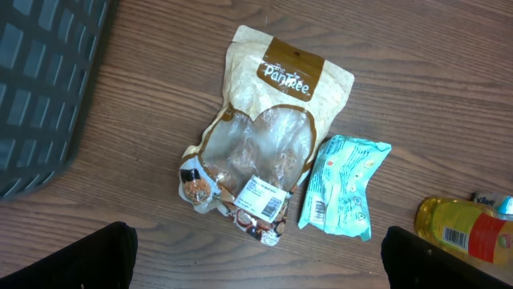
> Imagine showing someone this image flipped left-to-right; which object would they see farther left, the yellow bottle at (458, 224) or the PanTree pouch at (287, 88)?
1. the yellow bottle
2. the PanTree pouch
1
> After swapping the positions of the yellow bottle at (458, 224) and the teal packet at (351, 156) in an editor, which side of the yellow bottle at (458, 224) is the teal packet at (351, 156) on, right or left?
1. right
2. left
1
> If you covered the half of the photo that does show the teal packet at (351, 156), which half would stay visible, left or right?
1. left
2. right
1
